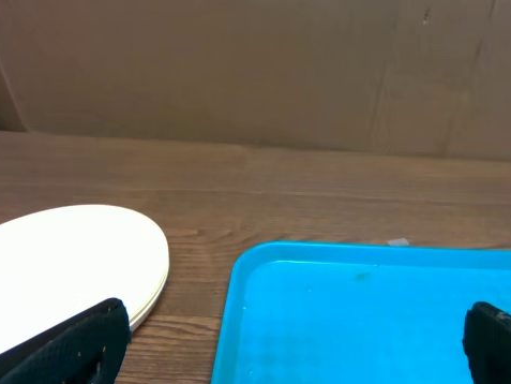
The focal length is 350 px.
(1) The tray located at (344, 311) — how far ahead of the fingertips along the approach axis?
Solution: 15.9 centimeters
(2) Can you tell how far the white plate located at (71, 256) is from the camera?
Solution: 33.8 centimeters
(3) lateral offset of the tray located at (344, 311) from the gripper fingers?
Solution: right by 4.2 centimeters
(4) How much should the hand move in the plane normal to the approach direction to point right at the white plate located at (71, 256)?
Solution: left by 22.1 centimeters, then down by 13.1 centimeters
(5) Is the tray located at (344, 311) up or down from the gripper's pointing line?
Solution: down
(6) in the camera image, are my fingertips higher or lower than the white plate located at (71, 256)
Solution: lower
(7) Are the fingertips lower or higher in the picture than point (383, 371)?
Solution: higher
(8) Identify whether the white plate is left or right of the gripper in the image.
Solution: left
